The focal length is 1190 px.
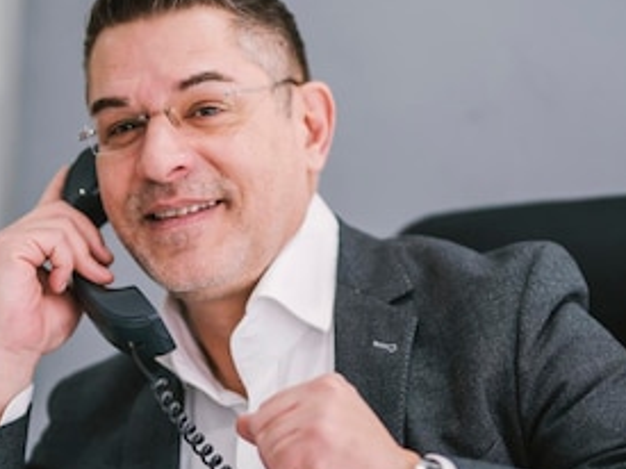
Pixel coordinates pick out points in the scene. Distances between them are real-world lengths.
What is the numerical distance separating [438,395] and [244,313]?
279 mm

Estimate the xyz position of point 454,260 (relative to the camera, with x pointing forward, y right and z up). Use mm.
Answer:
(1293, 150, -28)

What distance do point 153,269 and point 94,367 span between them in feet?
0.76

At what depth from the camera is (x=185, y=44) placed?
1.34 metres

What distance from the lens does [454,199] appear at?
70.8 inches

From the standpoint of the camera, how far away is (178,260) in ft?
4.38

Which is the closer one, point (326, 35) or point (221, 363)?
point (221, 363)

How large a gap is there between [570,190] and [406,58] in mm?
303

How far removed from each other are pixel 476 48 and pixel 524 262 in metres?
0.60

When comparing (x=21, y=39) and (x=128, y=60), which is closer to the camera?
(x=128, y=60)

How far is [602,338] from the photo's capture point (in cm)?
119

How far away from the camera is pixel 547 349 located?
3.86 ft

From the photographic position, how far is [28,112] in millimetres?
2005

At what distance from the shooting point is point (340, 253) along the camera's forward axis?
1.36 m

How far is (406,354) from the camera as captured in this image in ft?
4.04

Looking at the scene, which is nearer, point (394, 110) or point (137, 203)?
point (137, 203)

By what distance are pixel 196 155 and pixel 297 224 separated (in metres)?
0.16

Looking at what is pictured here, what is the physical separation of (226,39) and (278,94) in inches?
3.7

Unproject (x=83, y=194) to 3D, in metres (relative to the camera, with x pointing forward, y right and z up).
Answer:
(1.45, -0.28, 0.05)

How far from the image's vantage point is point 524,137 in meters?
1.75

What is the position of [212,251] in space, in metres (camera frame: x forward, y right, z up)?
(1.34, -0.11, -0.02)
